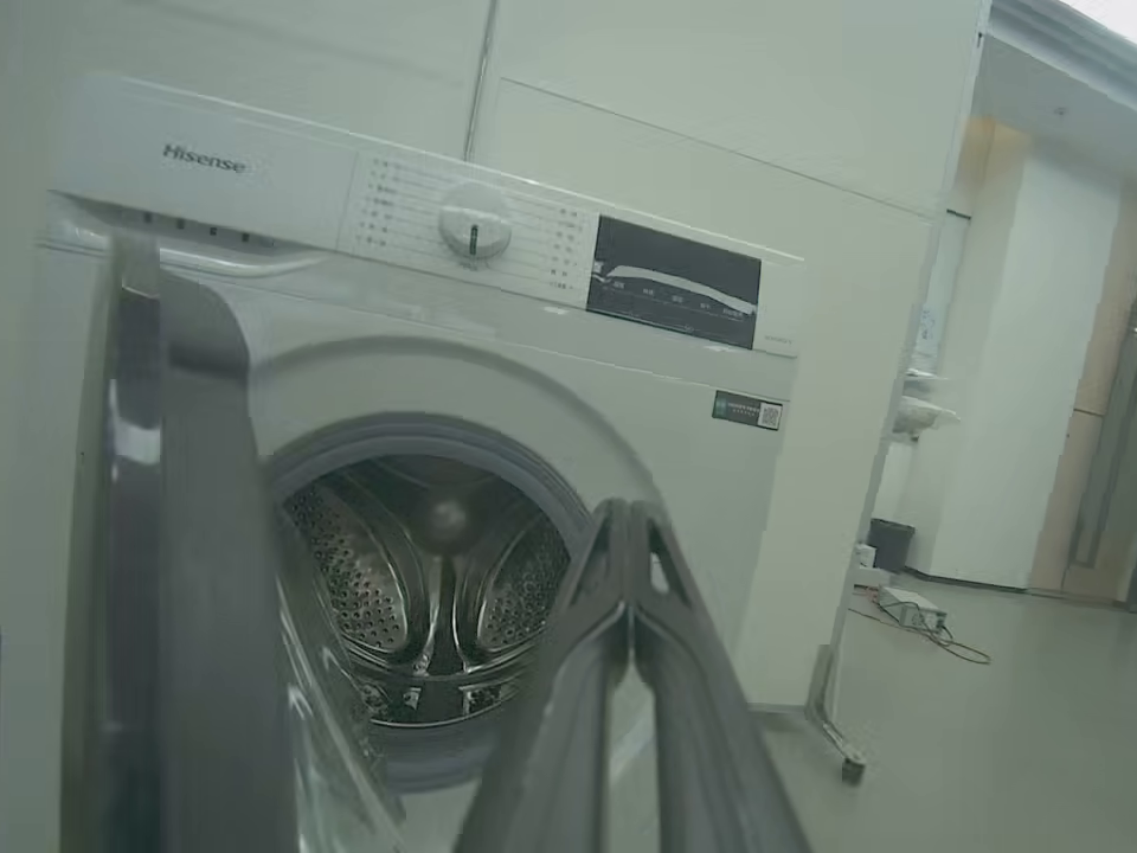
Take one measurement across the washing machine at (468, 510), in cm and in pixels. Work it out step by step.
Actual size ~ 55.9 cm
Endpoints: (22, 404), (751, 577)
Apparent size = sqrt((751 - 22)**2 + (577 - 404)**2) = 749 px
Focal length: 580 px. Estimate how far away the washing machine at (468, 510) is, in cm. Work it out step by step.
Depth = focal length * actual size / apparent size = 580 * 55.9 / 749 = 43.3 cm
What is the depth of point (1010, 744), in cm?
142.6
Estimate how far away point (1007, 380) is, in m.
3.230
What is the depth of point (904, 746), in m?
1.322
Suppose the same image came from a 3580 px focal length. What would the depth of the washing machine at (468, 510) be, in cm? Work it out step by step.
Depth = focal length * actual size / apparent size = 3580 * 55.9 / 749 = 267.2 cm
